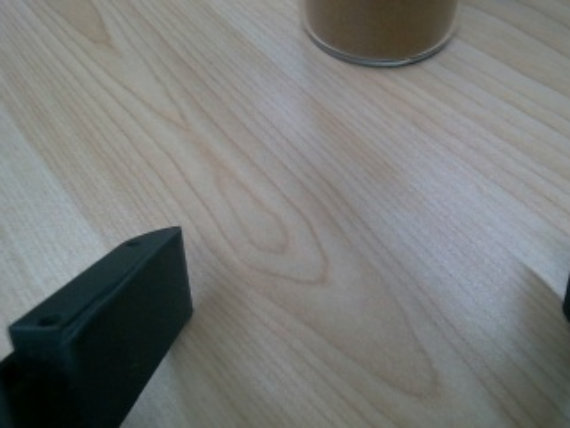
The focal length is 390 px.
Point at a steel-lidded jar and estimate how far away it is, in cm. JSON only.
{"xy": [383, 32], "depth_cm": 12.1}
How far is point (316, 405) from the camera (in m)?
0.086
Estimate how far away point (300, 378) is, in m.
0.089
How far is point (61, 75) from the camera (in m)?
0.130
